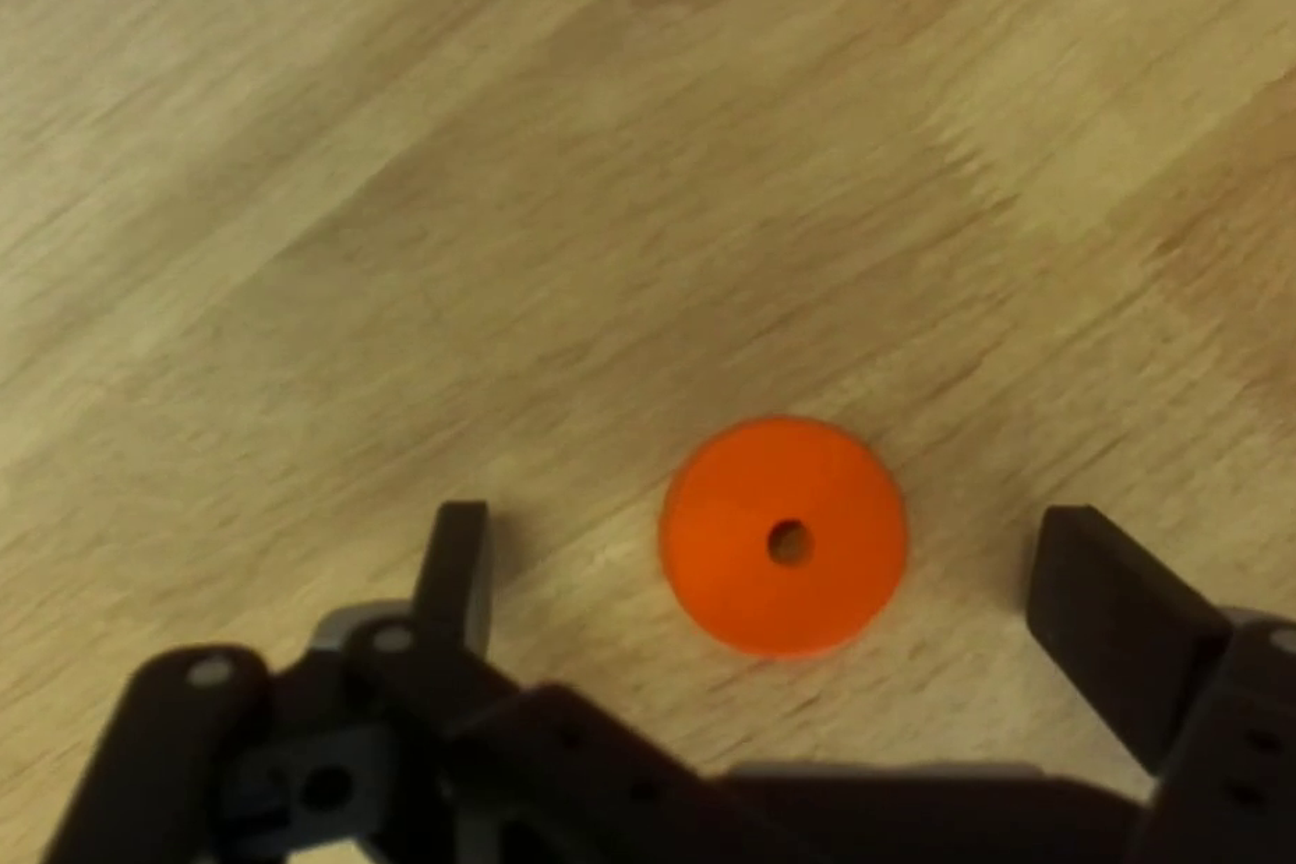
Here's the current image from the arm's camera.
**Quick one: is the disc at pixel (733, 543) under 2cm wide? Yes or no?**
no

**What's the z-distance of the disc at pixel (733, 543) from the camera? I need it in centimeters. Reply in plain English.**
The z-distance from the camera to the disc at pixel (733, 543) is 15.4cm.

